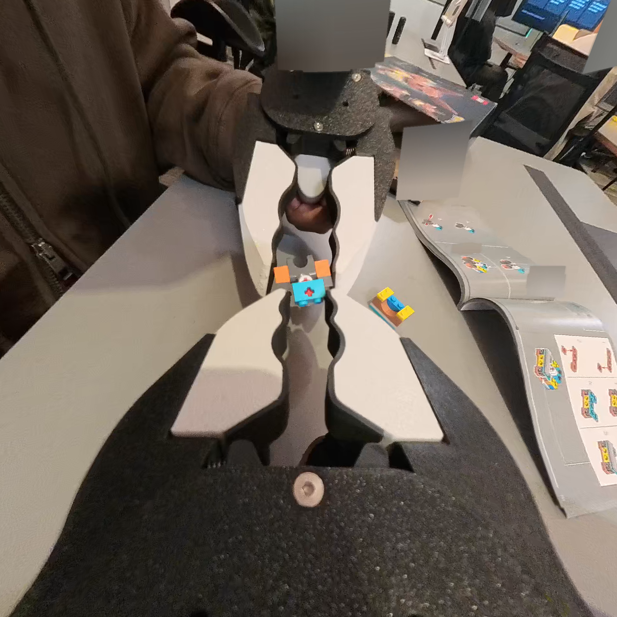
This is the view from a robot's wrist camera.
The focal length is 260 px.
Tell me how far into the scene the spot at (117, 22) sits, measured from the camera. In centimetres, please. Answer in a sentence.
The camera sees the spot at (117, 22) at a depth of 20.2 cm.
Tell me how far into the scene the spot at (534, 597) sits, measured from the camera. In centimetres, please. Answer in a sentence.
The camera sees the spot at (534, 597) at a depth of 3.9 cm.
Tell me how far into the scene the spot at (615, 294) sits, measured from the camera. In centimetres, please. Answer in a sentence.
The camera sees the spot at (615, 294) at a depth of 34.8 cm.
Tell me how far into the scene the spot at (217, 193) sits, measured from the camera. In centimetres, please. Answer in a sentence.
The camera sees the spot at (217, 193) at a depth of 28.8 cm.
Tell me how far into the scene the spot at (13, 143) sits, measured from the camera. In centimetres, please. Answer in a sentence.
The camera sees the spot at (13, 143) at a depth of 14.8 cm.
